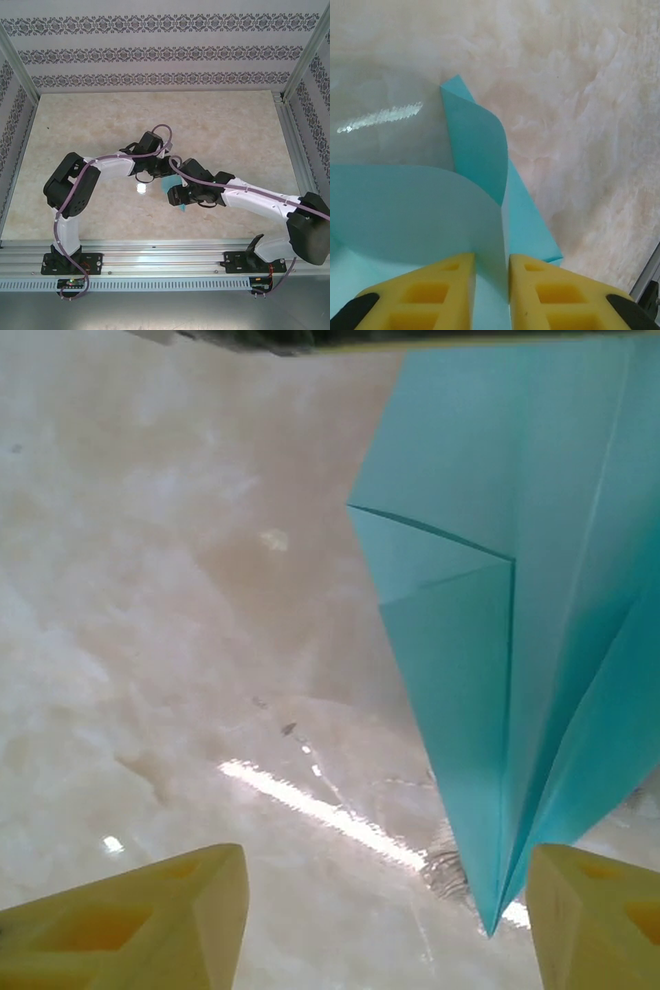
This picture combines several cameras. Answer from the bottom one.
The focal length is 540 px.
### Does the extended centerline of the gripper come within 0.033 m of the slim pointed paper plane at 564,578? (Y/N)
N.

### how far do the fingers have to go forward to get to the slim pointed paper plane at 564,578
6.9 cm.

